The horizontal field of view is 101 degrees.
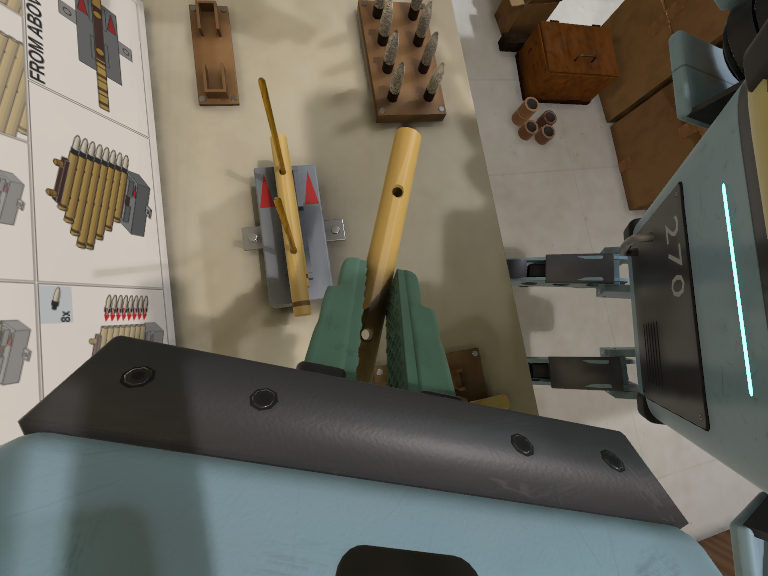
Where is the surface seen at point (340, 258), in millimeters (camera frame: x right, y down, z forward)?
(-47, -32, 344)

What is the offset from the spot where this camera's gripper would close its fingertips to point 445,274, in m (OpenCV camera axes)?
(0.074, -0.013, 0.211)

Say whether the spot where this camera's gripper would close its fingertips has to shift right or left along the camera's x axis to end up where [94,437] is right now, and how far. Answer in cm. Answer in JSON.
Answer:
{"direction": "left", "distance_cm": 3.7}

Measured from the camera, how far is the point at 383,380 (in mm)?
329

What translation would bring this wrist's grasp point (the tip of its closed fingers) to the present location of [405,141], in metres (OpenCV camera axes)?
(0.014, -0.070, 0.006)

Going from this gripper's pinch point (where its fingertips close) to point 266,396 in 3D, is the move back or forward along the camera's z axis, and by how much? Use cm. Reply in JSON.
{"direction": "back", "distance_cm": 9.6}

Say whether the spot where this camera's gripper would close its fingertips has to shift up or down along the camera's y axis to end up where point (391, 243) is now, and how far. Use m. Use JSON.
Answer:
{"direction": "up", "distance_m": 0.018}

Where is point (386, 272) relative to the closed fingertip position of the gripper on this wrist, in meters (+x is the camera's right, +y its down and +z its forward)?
(0.005, -0.004, -0.005)

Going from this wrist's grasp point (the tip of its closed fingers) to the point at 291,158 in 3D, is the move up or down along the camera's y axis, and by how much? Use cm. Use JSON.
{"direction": "up", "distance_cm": 13.9}

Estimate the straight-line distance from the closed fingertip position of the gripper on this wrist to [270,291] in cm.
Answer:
17.6

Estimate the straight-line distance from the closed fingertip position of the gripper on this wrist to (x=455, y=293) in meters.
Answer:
0.227

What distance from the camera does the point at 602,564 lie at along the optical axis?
47 mm

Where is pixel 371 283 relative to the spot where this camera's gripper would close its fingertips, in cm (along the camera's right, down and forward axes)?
(-0.2, 0.1, -0.7)

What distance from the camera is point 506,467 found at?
58 millimetres

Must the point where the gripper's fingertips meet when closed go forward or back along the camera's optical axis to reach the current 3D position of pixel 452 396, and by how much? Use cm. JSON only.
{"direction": "back", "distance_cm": 6.8}

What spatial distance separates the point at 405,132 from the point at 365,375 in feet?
0.392

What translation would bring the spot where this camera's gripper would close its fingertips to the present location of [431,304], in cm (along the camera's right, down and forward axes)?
(5.6, 2.1, 20.3)

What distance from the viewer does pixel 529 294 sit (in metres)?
1.279
